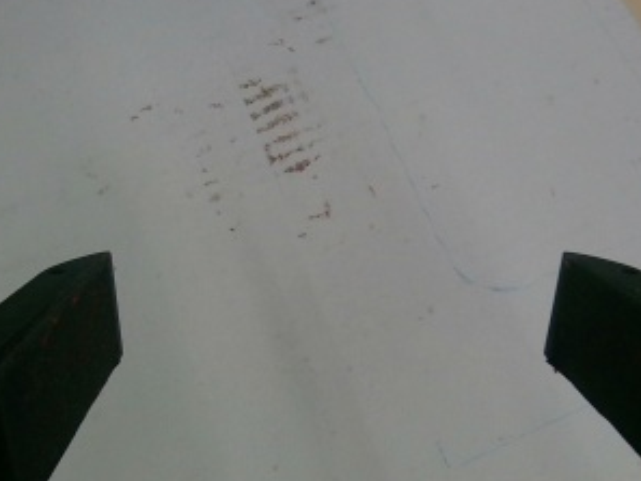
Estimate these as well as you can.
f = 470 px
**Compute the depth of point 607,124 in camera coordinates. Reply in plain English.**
The z-distance from the camera to point 607,124 is 12.7 in.

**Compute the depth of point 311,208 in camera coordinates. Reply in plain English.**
The distance from the camera to point 311,208 is 11.2 in.

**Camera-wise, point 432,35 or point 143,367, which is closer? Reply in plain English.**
Between point 432,35 and point 143,367, the one more in the foreground is point 143,367.

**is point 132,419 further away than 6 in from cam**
yes

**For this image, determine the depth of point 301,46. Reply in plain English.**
The distance between the lens and point 301,46 is 12.5 in.

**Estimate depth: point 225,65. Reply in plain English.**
The range from the camera to point 225,65 is 12.1 in.

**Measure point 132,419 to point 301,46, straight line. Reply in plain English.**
The straight-line distance between point 132,419 and point 301,46 is 10.0 in.

